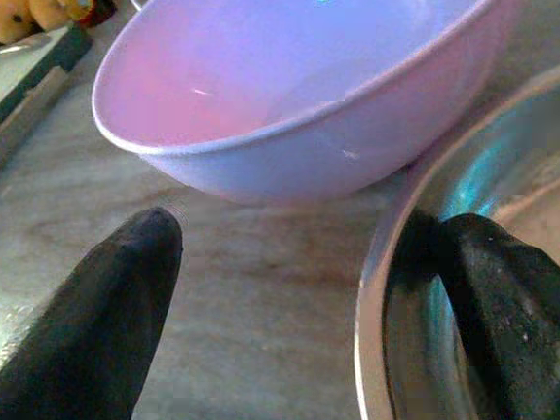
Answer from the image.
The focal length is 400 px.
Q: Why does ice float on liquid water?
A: Ice floats because it is less dense than liquid water.
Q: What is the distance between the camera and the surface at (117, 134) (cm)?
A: 11.5 cm
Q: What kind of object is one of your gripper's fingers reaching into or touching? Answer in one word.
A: Bowl
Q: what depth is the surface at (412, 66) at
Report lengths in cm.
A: 7.4 cm
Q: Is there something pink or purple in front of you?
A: Yes, there is.
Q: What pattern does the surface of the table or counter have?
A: Streaky, mottled grey-brown
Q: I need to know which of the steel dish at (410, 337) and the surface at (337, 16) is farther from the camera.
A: the surface at (337, 16)
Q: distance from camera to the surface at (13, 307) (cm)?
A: 19.9 cm
